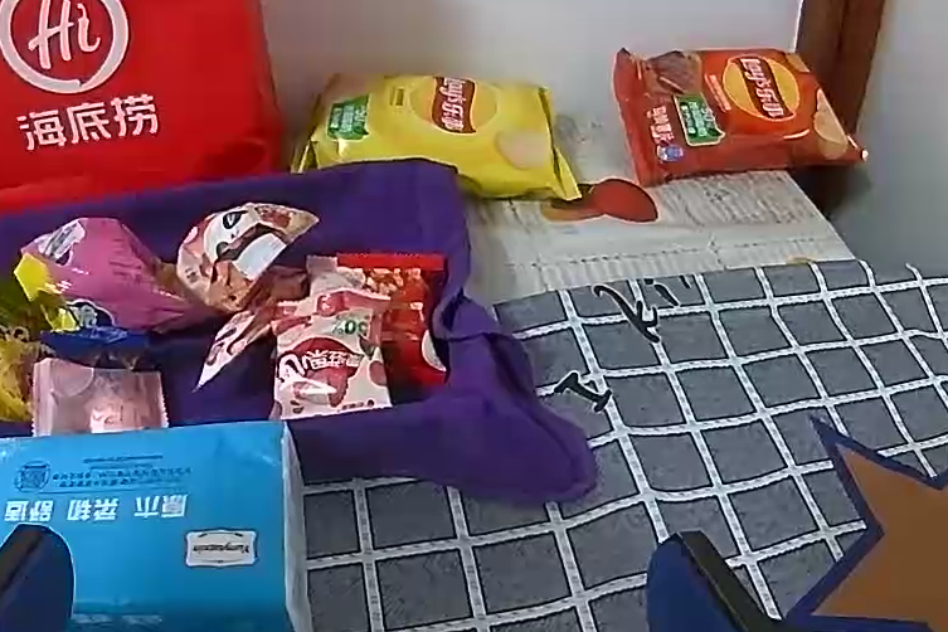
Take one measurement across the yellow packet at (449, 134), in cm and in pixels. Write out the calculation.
Physical span ≈ 16.8 cm
Edge pixels: (312, 122), (558, 145)
Span in the image = √((558 − 312)² + (145 − 122)²) = 247 px
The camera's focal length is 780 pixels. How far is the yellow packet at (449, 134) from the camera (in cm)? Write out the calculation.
Depth = focal length × physical span / span in the image = 780 × 16.8 / 247 = 53.1 cm
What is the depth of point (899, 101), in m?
0.511
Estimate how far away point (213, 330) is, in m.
0.434
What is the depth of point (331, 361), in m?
0.371
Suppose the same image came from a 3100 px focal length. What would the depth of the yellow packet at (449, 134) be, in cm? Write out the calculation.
Depth = focal length × physical span / span in the image = 3100 × 16.8 / 247 = 210.9 cm
